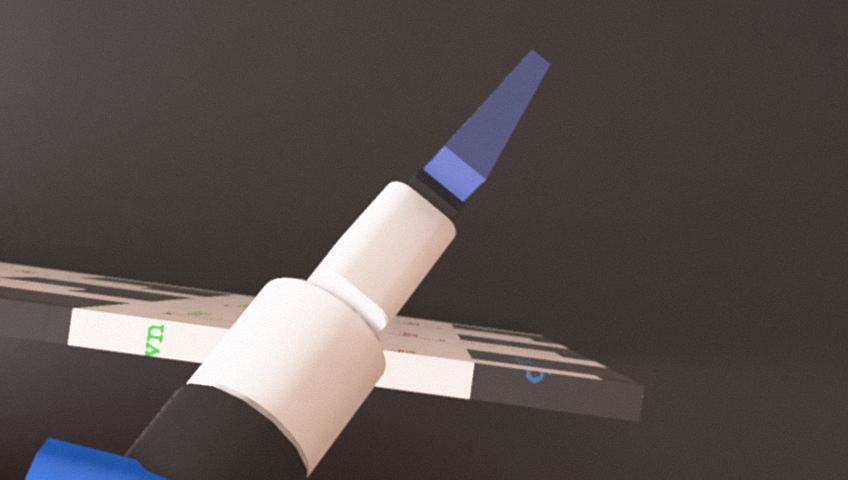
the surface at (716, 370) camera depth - 6.7 feet
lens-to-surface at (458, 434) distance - 6.7 feet
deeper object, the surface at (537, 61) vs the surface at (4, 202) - the surface at (4, 202)
